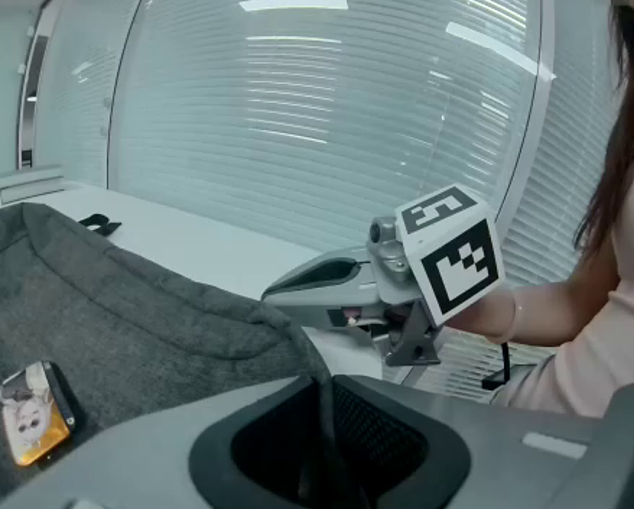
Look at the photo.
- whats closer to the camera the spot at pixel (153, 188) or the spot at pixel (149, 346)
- the spot at pixel (149, 346)
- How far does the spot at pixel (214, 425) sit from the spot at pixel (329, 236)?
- approximately 42.8 cm
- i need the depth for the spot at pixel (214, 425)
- approximately 5.7 cm
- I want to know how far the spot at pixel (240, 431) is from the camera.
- approximately 5.7 cm
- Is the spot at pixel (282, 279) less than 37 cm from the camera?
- yes
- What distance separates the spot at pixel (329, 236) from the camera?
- approximately 46.9 cm
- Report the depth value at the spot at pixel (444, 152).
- approximately 36.6 cm
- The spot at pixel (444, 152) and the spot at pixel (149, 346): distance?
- approximately 50.7 cm
